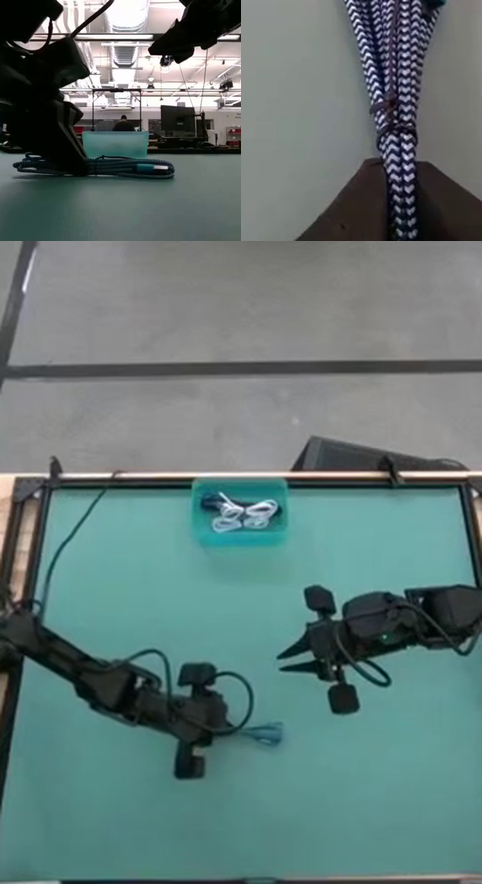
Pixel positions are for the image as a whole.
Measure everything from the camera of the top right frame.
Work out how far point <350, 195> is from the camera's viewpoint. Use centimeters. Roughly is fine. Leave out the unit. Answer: 8
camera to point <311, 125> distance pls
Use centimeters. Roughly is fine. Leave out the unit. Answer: 11
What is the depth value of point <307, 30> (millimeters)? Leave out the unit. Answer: 123
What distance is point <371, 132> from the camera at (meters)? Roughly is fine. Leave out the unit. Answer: 0.11
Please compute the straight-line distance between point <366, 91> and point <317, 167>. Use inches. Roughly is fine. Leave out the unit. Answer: 1
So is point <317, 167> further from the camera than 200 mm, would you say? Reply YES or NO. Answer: NO
